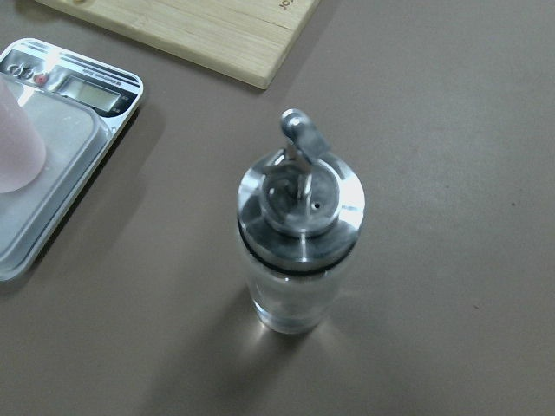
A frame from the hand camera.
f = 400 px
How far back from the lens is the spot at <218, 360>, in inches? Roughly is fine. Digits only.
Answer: 11
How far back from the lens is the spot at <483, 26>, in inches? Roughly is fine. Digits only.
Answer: 16
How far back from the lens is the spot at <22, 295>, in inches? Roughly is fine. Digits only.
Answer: 12
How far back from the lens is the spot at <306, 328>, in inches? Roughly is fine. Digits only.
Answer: 11
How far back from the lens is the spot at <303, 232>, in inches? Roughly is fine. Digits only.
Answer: 6
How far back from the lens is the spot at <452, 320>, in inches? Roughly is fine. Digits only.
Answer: 12
